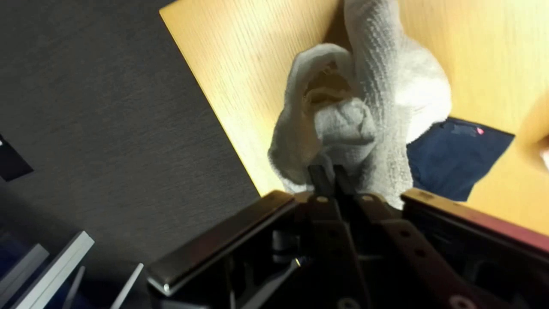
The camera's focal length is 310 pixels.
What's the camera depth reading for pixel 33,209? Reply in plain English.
From where the picture was taken, pixel 33,209 is about 6.2 ft away.
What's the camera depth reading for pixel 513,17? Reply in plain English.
From where the picture was taken, pixel 513,17 is about 1.2 ft away.
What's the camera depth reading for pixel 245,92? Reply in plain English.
From where the picture was taken, pixel 245,92 is about 1.5 ft away.
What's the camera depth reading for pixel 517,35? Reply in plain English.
From where the picture was taken, pixel 517,35 is about 1.2 ft away.
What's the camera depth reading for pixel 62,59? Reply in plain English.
From where the picture was taken, pixel 62,59 is about 4.5 ft away.
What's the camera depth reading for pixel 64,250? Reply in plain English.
From where the picture was taken, pixel 64,250 is about 6.0 ft away.
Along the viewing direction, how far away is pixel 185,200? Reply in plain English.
Pixel 185,200 lies at roughly 5.5 ft from the camera.
